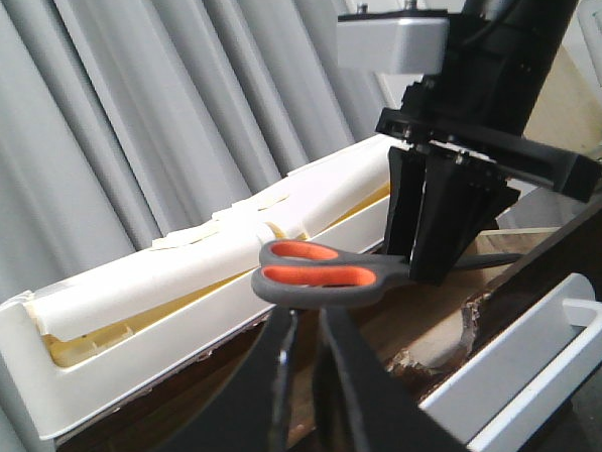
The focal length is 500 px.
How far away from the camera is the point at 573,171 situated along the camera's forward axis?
21.8cm

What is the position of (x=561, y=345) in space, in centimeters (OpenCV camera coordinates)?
(13.6, 6.2, 26.4)

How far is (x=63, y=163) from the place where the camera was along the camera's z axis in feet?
2.544

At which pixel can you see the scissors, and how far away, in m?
[326, 273], 0.262 m

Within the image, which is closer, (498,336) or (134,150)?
(498,336)

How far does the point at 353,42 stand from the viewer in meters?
0.238

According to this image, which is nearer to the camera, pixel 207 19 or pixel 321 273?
pixel 321 273

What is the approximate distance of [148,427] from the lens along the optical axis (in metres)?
0.278

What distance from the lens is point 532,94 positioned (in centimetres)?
25.2

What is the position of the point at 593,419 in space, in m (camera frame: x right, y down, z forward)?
(0.238, 0.157, 0.415)

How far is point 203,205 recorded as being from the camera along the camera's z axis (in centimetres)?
88.4

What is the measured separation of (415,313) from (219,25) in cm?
74.8

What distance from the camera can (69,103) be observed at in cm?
79.3

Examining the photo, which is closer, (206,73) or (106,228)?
(106,228)

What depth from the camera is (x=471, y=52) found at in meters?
0.256

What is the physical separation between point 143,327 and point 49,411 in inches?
2.35

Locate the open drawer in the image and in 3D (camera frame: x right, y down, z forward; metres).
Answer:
(532, 327), at (0.117, 0.051, 0.255)

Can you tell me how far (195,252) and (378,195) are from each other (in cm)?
14.6

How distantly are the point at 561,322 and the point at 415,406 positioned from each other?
225mm
